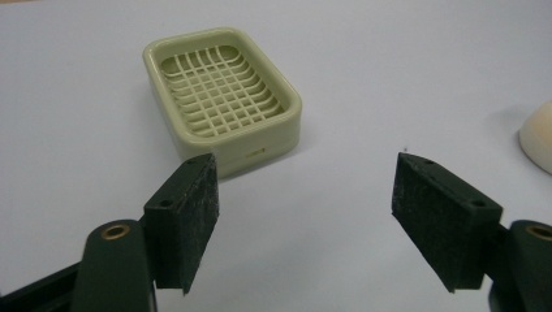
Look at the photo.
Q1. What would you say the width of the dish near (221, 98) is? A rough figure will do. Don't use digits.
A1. eight centimetres

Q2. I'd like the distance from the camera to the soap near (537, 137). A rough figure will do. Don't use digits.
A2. twenty centimetres

